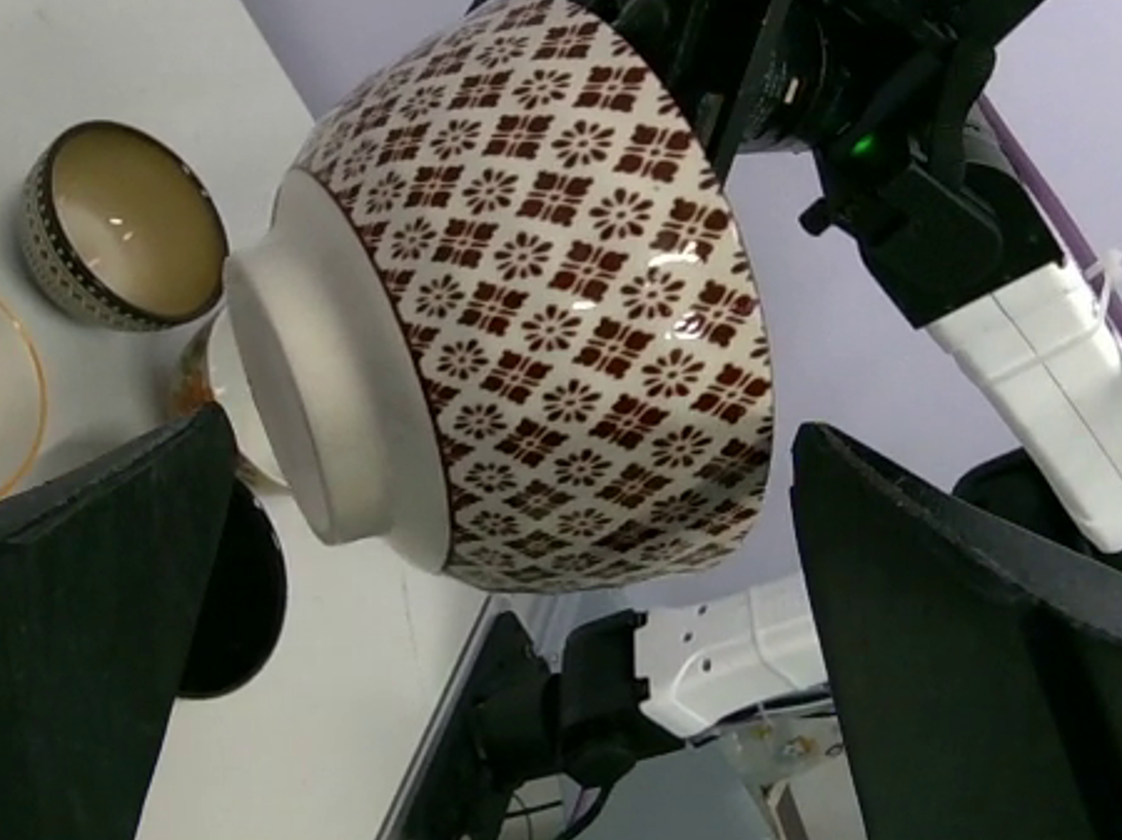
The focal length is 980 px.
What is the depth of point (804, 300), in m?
0.788
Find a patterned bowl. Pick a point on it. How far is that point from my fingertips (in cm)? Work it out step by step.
Where the fingertips would meet: at (508, 438), depth ≈ 14.9 cm
Patterned bowl: at (497, 310), depth ≈ 13.9 cm
Forward = object depth - fingertip depth = 13.9 - 14.9 = -1.0 cm
Right of the fingertips ≈ -0.1 cm
Down from the fingertips ≈ -1.9 cm
Straight-line distance = sqrt(forward^2 + right^2 + down^2) = sqrt((-1.0)^2 + (-0.1)^2 + (-1.9)^2) = 2.1 cm
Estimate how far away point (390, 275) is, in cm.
14.3
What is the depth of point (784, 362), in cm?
81.3
